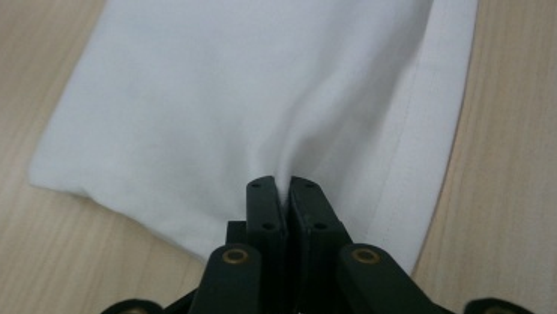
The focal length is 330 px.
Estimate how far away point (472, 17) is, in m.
0.14
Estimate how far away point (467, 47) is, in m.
0.13
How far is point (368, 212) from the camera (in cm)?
9.9
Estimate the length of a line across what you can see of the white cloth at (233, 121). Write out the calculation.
Physical size ≈ 19.6 cm
Opposite edges: (56, 110), (452, 136)
Size in pixels = sqrt((452 - 56)^2 + (136 - 110)^2) = 397 px
